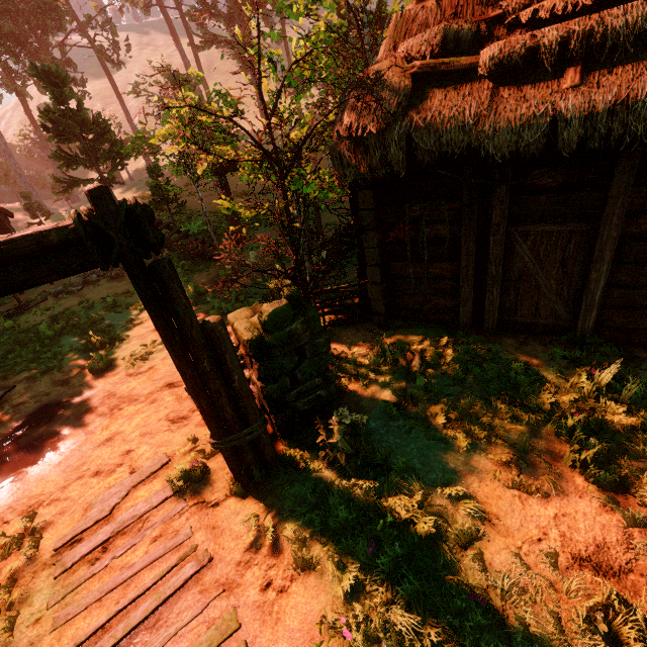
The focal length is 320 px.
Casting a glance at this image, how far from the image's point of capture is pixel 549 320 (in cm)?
574

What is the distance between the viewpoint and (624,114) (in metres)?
3.53

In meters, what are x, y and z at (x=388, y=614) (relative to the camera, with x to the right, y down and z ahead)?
(0.55, 2.45, 2.73)

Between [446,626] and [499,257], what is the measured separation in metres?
4.96

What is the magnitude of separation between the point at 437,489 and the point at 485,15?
6.15 m

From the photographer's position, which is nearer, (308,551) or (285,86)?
(308,551)

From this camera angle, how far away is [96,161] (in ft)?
68.8

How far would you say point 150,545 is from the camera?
388cm

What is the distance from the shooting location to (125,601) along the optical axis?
338 cm

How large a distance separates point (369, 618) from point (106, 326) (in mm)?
10205

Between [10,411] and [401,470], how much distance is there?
26.5 ft

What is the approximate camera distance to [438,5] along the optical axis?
4711 millimetres

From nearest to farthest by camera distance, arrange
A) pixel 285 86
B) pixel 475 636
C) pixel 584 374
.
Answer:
1. pixel 475 636
2. pixel 584 374
3. pixel 285 86

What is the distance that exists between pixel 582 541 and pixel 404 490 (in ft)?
5.42

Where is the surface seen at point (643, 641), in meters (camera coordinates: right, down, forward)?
(2.39, 2.38, 2.42)

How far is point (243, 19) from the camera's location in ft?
119

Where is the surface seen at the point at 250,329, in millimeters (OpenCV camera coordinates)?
(-951, 72, 4199)

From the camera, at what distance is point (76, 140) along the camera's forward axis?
1911 centimetres

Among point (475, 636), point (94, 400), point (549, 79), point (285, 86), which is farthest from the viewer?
point (94, 400)

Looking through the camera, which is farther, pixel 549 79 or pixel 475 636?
pixel 549 79

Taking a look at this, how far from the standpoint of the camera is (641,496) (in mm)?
3268

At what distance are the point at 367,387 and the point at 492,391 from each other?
1898 millimetres

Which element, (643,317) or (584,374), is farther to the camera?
(643,317)
